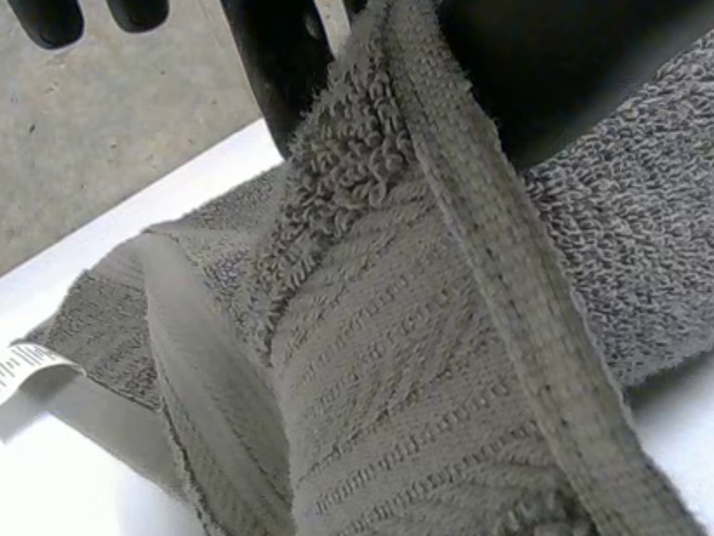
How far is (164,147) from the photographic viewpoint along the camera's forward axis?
2.175 ft

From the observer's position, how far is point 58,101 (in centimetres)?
60.8

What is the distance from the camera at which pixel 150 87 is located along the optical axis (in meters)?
0.645

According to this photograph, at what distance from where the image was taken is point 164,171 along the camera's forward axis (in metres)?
0.666

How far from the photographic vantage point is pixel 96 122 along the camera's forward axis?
628 mm

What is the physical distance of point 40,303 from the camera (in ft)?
1.593

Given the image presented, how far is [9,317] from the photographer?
48.9cm

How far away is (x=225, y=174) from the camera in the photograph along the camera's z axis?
577 millimetres

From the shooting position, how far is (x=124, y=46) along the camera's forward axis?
2.053 feet

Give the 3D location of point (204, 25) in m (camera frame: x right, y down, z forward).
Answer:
(-0.151, -0.241, 0.658)

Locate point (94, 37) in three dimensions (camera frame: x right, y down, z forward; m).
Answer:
(-0.242, -0.213, 0.611)
